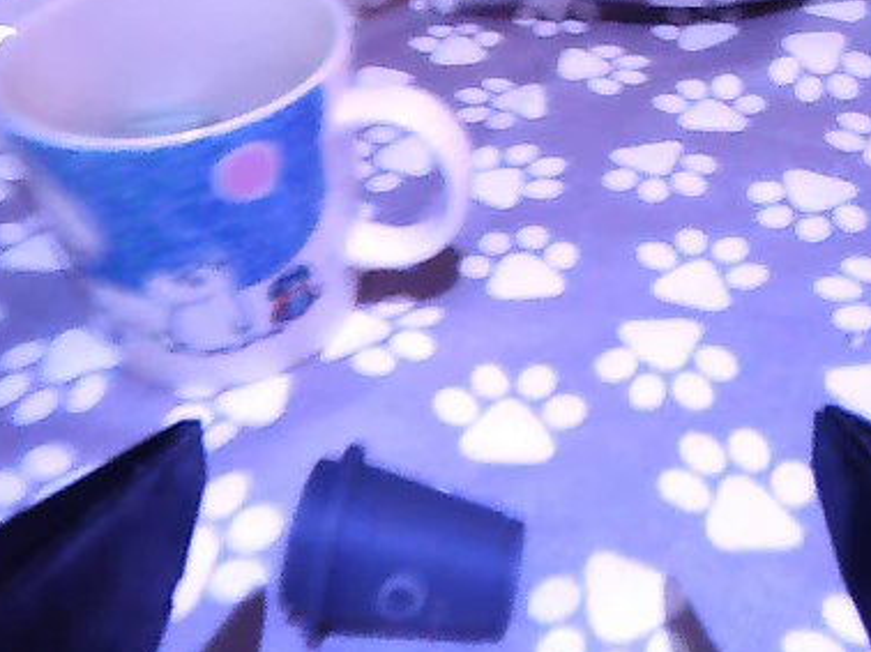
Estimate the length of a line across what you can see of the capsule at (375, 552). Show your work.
Real span ≈ 4.3 cm
Opposite edges: (291, 532), (517, 588)
Span in the image = √((517 − 291)² + (588 − 532)²) = 233 px
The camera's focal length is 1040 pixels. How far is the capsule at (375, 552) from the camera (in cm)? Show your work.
Depth = focal length × real span ÷ span in the image = 1040 × 4.3 ÷ 233 = 19.2 cm
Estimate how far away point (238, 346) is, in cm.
25.1
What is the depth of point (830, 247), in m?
0.29
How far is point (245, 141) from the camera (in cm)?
21.5
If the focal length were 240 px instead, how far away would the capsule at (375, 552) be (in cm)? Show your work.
Depth = focal length × real span ÷ span in the image = 240 × 4.3 ÷ 233 = 4.4 cm
